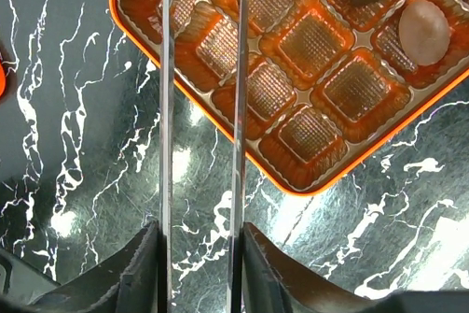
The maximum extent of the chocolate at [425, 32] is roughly 36 mm.
